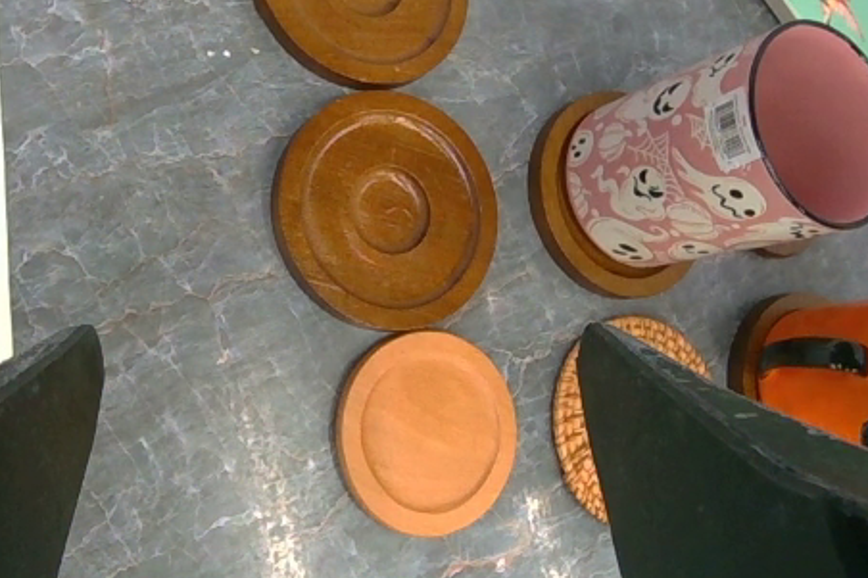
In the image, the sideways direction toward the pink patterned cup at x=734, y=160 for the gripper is right.
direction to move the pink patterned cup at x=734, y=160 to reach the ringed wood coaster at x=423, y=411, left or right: left
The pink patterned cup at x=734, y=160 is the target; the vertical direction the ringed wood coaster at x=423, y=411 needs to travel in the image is up.
